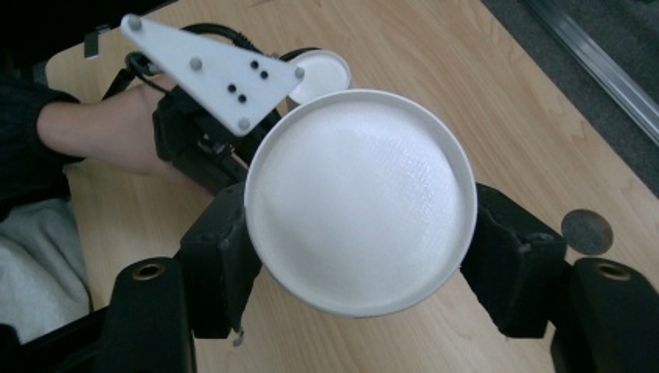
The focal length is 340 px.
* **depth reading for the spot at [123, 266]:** 38.4 centimetres
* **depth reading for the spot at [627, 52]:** 121.4 centimetres
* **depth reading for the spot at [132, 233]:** 39.6 centimetres
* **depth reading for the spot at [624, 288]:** 6.0 centimetres
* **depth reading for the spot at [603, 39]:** 123.6 centimetres
